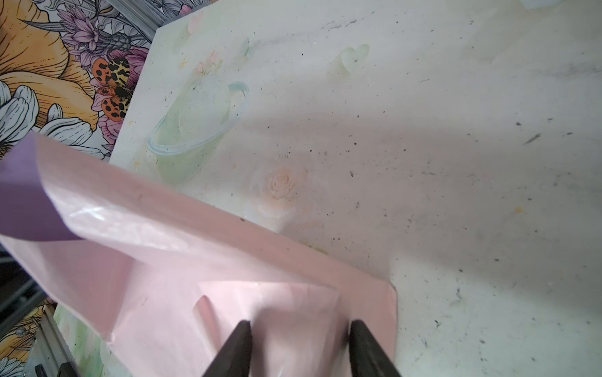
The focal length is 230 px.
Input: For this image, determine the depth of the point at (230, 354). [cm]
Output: 6.9 centimeters
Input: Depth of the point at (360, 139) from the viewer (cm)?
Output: 23.8 centimeters
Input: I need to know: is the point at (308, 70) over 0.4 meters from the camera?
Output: no
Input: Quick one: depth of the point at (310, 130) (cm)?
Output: 27.4 centimeters
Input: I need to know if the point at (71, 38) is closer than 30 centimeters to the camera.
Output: no
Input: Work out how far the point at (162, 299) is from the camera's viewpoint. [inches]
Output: 5.0 inches
